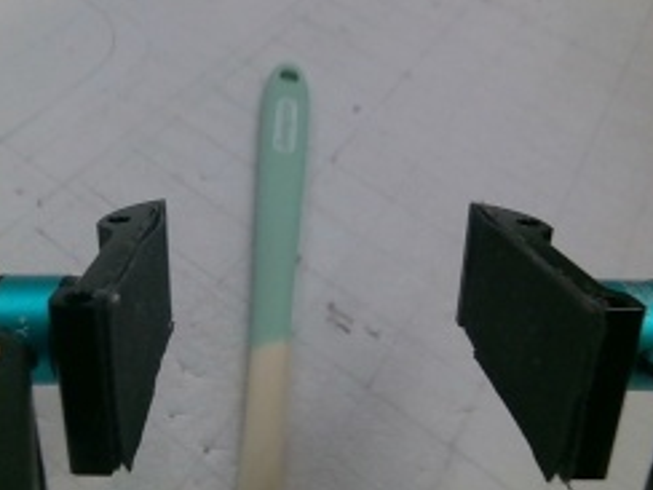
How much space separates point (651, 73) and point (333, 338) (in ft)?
0.669

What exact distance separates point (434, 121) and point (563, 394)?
150mm

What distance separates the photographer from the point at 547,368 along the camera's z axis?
8.3cm

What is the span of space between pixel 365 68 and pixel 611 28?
0.136 m

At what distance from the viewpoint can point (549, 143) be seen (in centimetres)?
22.4

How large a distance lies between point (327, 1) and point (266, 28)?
1.42 inches

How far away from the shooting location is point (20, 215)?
152 millimetres

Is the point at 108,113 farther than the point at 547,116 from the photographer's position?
No

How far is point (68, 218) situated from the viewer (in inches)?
6.14

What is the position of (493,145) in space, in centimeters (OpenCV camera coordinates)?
(5.9, -3.6, 21.5)

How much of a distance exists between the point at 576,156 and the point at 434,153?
0.057 metres

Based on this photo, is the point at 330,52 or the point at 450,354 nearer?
the point at 450,354

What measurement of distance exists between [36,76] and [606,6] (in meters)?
0.265

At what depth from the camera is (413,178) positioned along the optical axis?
0.197 meters

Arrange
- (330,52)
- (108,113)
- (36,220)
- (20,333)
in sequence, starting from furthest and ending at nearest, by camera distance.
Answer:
(330,52) → (108,113) → (36,220) → (20,333)

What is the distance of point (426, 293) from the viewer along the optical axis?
17.3cm

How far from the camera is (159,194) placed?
0.552 feet

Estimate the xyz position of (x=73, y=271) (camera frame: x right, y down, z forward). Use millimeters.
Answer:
(-67, 7, 148)

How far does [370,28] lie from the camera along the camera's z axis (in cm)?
23.8

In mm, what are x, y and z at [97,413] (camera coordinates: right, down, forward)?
(-29, 21, 70)

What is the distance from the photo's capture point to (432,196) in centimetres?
19.4

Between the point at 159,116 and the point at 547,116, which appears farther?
the point at 547,116

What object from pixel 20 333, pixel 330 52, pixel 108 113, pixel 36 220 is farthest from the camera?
pixel 330 52
